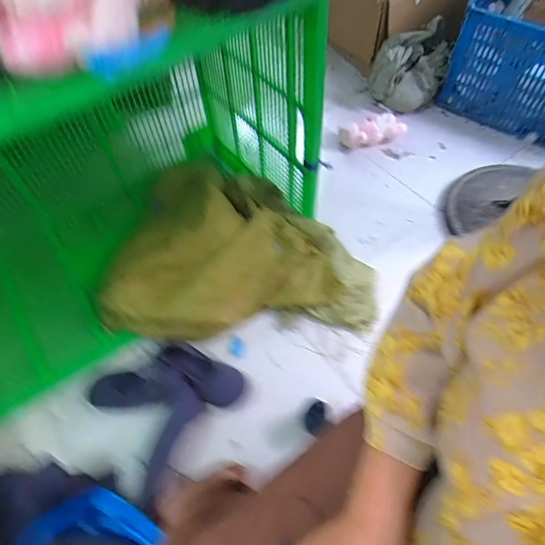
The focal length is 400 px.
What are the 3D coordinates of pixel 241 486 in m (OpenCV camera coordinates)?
(-0.045, 0.316, 0.593)

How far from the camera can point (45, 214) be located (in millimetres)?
1189

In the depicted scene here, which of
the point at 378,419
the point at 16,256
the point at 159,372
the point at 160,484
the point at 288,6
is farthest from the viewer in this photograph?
the point at 16,256

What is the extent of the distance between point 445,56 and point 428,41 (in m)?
0.09

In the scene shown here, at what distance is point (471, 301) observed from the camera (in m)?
0.29

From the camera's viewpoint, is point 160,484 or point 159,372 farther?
point 159,372

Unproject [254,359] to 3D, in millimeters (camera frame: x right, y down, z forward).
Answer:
(-46, 220, 1008)

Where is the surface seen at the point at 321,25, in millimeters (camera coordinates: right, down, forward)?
(88, -441, 706)

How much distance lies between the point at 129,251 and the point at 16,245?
1.342 ft

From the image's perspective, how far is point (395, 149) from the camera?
143.3 centimetres

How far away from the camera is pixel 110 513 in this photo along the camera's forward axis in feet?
2.63

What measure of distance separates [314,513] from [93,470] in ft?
2.21

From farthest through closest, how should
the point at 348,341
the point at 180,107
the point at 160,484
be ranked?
the point at 180,107
the point at 348,341
the point at 160,484

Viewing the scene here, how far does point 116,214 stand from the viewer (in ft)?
4.24

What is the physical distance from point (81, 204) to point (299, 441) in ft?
3.10

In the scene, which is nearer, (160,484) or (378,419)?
(378,419)

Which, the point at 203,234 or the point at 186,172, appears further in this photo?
the point at 186,172

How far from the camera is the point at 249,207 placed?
1148mm

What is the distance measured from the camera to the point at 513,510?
0.832ft

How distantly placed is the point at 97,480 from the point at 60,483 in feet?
0.33

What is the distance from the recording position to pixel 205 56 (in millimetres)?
1061

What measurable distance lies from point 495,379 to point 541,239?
0.09m

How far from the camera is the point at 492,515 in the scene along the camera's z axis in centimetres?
26.4
